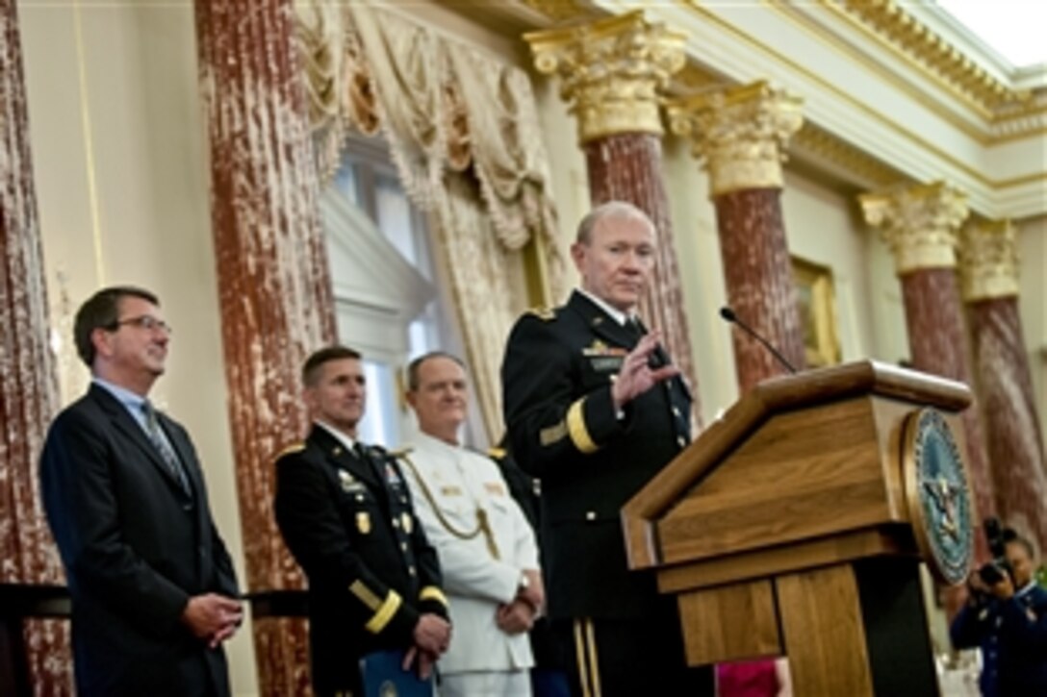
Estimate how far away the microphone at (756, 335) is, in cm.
788.9
